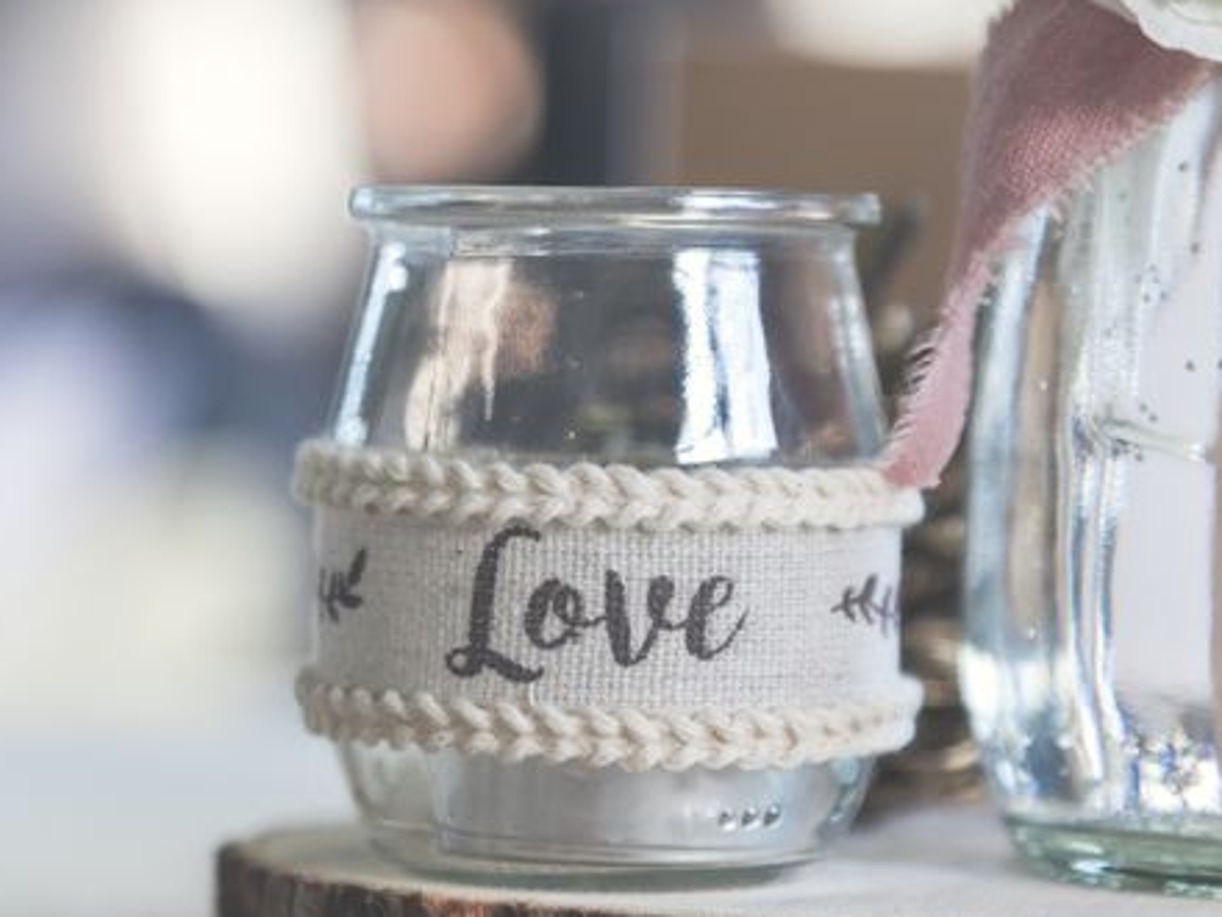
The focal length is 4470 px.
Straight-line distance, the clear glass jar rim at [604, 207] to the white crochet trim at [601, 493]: 3.4 cm.
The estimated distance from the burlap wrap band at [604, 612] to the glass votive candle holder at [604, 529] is 1.0 cm.
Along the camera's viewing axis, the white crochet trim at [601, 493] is 51.8 cm out.
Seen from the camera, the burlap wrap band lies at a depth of 52.1 cm.
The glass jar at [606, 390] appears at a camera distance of 52.6 cm.
